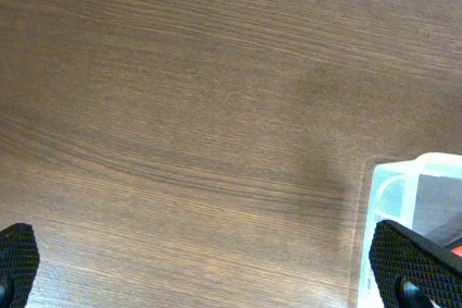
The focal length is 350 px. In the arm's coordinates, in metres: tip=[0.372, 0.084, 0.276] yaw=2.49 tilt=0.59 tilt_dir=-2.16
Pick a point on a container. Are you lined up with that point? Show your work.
Container: pixel (436, 192)
Going straight down, the gripper lands at: (215, 184)
Gap right in the picture ≈ 0.235 m
Gap up in the picture ≈ -0.006 m
Picture right, in the arm's axes = (cos(yaw), sin(yaw)) = (cos(2.49), sin(2.49)) = (-0.795, 0.606)
Picture up, in the arm's axes = (-sin(yaw), cos(yaw)) = (-0.606, -0.795)
Move = gap right · picture right + gap up · picture up = 0.235 · (-0.795, 0.606) + (-0.006) · (-0.606, -0.795) = (-0.183, 0.147) m
New position = tip + move = (0.372, 0.084) + (-0.183, 0.147) = (0.189, 0.231) m
Distance to move = √((-0.183)² + 0.147²) = 0.235 m
Lined up (within 0.02 m)? 0.235 ≥ 0.02, so no
